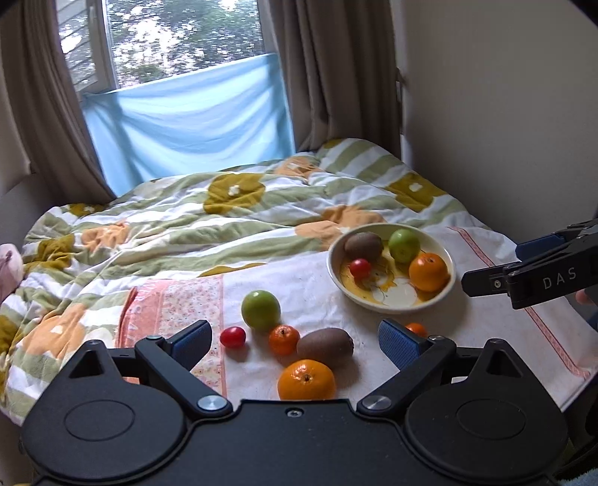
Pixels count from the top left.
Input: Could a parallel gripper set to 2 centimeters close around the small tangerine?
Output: Nope
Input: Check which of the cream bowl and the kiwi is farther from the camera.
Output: The cream bowl
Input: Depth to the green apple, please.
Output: 34.9 centimeters
